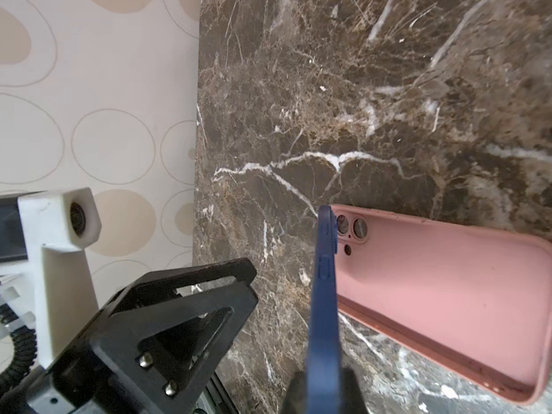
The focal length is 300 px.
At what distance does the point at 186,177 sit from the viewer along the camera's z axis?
1.832 ft

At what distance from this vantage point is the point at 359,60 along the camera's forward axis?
0.201 meters

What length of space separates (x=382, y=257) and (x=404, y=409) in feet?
0.307

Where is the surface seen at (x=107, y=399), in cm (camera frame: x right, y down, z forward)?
(-8.3, 9.1, 16.1)

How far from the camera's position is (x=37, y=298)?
172mm

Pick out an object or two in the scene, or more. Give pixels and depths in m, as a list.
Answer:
- pink case (450, 293): 0.150 m

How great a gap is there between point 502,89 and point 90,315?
0.259 meters

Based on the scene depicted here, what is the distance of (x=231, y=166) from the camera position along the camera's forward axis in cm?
38.2

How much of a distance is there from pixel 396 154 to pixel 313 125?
87mm

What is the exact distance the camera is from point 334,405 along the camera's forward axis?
0.065 m

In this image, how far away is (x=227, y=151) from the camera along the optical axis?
39.2cm

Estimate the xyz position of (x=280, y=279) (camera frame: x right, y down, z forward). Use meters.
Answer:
(0.006, 0.068, 0.300)

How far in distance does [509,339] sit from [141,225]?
0.533 metres

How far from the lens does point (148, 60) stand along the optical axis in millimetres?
489

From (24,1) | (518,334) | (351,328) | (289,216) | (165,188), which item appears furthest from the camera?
(165,188)

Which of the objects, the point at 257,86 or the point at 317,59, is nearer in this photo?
the point at 317,59

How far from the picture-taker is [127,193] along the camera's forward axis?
0.519m

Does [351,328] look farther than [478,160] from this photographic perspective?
Yes
